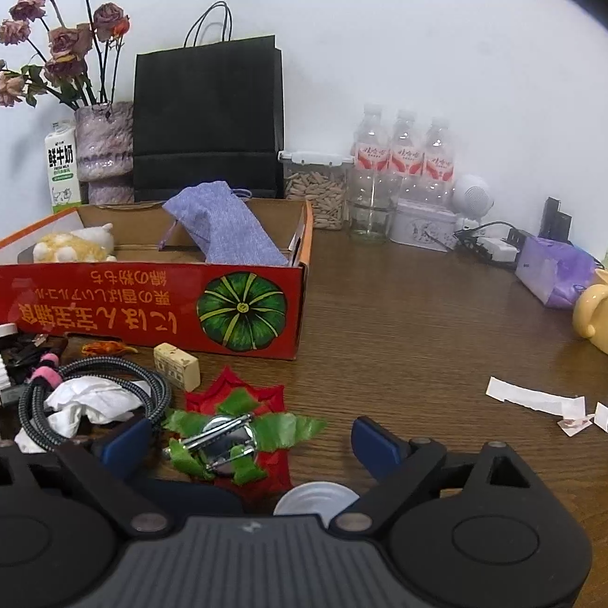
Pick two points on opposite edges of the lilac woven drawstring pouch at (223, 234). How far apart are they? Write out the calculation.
Physical span ≈ 7.3 cm
Endpoints: (202, 252), (251, 212)
Span in pixels = √((251 - 202)² + (252 - 212)²) = 63 px
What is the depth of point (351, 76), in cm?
47.8
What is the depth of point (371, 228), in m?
0.495
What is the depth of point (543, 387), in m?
0.210
